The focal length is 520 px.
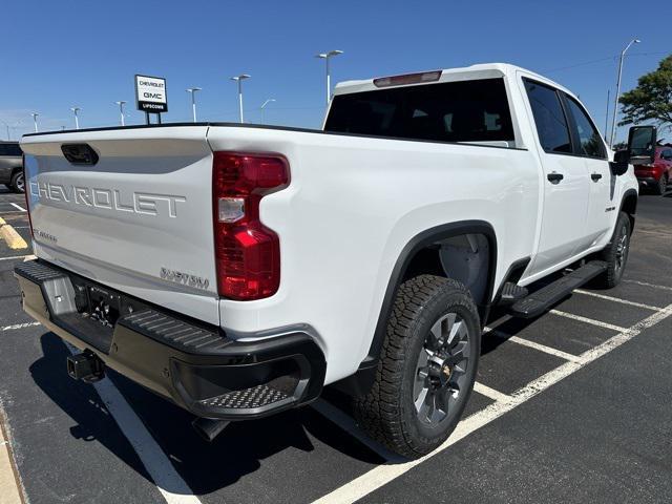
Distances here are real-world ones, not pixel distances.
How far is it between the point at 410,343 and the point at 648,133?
4.21 meters

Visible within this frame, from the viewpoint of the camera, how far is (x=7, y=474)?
249 centimetres

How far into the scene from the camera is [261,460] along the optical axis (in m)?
2.63

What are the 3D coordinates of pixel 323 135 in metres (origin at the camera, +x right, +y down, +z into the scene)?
(-0.04, -0.42, 1.88)

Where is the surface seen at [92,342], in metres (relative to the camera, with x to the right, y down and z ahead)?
(-1.10, 0.41, 2.36)

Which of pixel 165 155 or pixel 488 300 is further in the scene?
pixel 488 300

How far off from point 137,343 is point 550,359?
305 centimetres

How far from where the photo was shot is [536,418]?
3.00m

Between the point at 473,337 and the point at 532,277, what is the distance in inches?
47.3

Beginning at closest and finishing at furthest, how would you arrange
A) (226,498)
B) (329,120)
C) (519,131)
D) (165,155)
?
(165,155) < (226,498) < (519,131) < (329,120)

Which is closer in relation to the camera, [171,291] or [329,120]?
[171,291]

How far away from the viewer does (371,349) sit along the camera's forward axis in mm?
2225

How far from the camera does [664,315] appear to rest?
496cm

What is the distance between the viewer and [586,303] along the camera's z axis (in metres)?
5.30

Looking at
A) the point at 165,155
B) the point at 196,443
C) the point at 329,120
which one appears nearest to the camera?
the point at 165,155

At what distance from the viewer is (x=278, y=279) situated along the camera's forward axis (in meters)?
1.80

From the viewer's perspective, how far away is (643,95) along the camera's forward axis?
40.0 metres

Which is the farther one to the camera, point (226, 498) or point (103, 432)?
point (103, 432)

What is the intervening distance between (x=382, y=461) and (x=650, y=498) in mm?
1205

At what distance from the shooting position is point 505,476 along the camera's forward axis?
2475 millimetres

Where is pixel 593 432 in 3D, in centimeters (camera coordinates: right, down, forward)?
(142, 99, 287)

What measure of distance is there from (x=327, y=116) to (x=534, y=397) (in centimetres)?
277

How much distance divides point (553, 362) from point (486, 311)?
3.50 ft
